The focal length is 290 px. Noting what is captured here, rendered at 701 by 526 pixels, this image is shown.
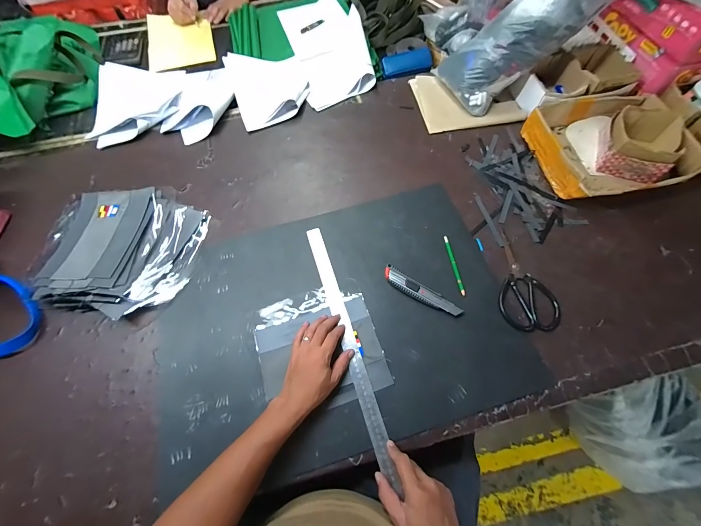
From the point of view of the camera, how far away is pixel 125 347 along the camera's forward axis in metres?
0.570

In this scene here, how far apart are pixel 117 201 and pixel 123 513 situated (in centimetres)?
60.3

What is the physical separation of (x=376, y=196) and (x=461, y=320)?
1.119ft

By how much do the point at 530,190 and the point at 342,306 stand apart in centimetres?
53.4

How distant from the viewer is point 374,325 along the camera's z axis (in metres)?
0.565

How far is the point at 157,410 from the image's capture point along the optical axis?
1.712 ft

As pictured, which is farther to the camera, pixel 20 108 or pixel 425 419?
pixel 20 108

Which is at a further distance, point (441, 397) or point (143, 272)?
point (143, 272)

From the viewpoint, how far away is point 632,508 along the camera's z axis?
1.050 metres

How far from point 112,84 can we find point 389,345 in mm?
1131

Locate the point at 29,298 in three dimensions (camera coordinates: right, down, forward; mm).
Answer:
(-643, 70, 589)

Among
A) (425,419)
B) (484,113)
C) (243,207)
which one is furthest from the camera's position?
(484,113)

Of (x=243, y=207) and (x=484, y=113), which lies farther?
(x=484, y=113)

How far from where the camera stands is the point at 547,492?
1.073 metres

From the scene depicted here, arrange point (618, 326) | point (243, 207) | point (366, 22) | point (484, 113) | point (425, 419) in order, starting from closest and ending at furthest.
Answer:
point (425, 419), point (618, 326), point (243, 207), point (484, 113), point (366, 22)

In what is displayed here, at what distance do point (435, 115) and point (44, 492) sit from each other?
1120 millimetres

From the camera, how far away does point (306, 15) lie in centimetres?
107.3

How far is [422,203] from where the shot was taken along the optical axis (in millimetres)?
685

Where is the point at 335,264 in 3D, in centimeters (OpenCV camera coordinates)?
(-3.1, 0.4, 63.0)

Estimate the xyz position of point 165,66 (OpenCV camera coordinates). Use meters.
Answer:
(-0.634, -0.671, 1.007)

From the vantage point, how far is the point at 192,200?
0.713 metres

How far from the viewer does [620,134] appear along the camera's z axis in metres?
0.651

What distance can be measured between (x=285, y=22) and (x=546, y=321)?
1265mm
